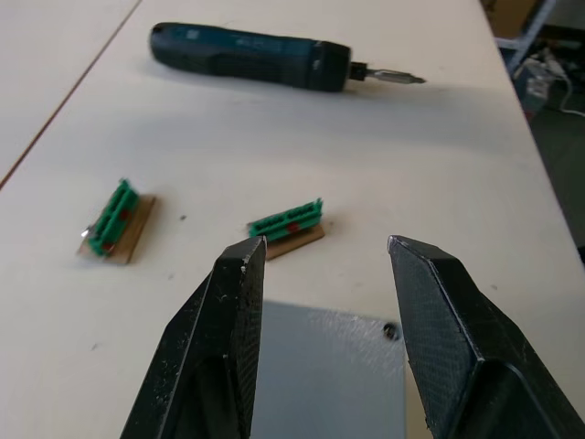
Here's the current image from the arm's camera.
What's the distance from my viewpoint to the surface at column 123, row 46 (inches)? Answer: 14 inches
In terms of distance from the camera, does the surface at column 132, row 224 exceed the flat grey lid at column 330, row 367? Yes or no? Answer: Yes
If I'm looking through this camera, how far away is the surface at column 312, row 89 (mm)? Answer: 313 millimeters
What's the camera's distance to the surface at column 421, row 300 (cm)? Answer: 8 centimeters
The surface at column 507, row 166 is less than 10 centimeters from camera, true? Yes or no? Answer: No
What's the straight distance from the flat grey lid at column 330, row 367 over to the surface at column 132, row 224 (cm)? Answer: 15 centimeters
